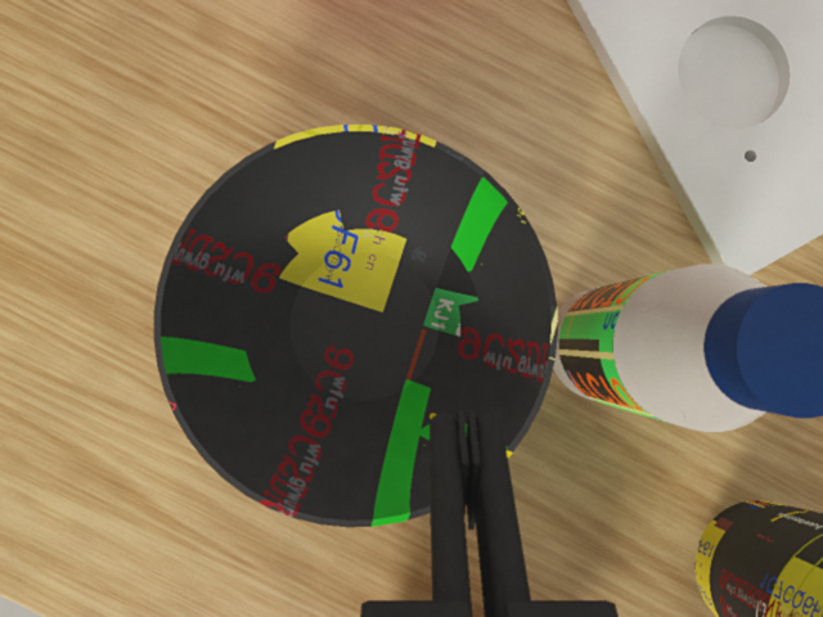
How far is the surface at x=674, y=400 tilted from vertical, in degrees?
25°
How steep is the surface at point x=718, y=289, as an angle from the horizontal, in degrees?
65°
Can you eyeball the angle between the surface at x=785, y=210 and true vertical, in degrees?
90°
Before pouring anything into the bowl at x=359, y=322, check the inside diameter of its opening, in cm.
12.0 centimetres
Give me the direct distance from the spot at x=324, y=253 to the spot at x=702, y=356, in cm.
14.3 centimetres
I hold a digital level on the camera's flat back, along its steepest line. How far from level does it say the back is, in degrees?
4°
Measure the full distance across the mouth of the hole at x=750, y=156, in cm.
0.5 centimetres
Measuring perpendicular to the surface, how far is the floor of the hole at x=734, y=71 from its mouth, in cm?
0.7 centimetres
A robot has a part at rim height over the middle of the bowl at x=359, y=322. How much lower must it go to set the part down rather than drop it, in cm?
5.6 centimetres
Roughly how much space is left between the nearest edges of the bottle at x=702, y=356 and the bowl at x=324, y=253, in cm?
1.4 centimetres
